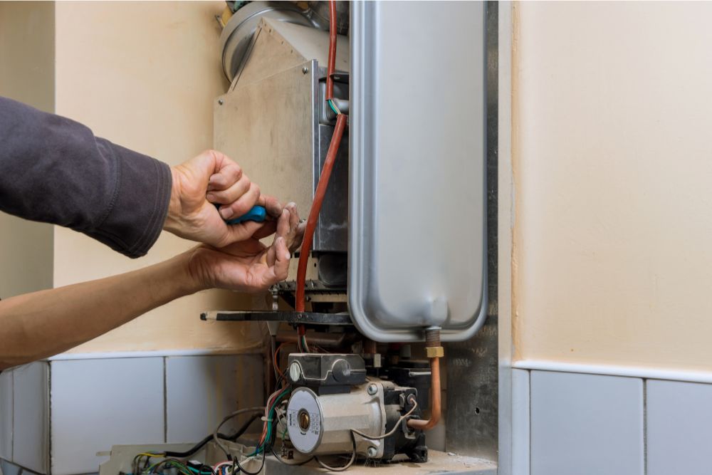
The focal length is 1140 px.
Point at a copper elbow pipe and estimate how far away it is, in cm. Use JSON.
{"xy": [432, 399], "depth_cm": 145.7}
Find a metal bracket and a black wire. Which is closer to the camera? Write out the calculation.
Metal bracket: pixel (278, 316), depth ≈ 148.8 cm
Black wire: pixel (211, 437), depth ≈ 172.2 cm
Comparison: 148.8 < 172.2
Closer: metal bracket
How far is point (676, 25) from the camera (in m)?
1.331
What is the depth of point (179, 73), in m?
1.826
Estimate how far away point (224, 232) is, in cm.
131.1
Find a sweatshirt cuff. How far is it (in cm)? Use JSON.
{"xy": [134, 202], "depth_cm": 116.9}
